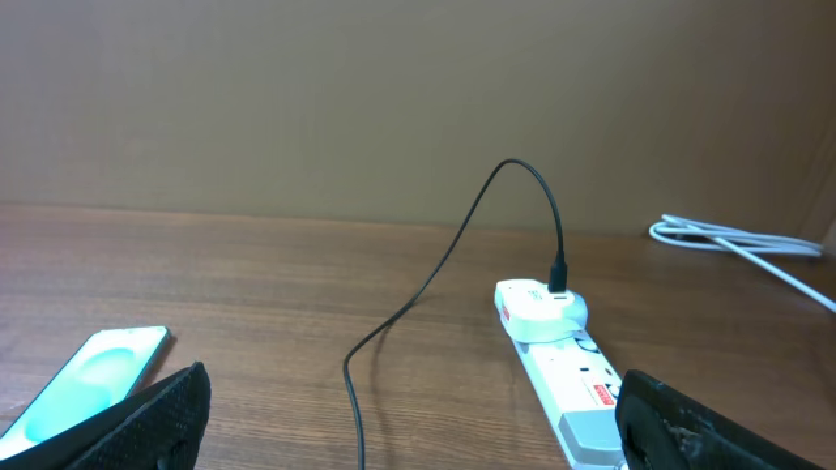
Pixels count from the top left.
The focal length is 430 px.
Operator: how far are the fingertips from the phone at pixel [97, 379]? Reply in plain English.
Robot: Straight-line range from the fingertips to the phone at pixel [97, 379]: 35.7 cm.
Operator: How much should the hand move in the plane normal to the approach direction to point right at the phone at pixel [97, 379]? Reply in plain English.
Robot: To line the gripper up with the phone at pixel [97, 379] in its own frame, it should move 25.3 cm to the left and 17.3 cm down.
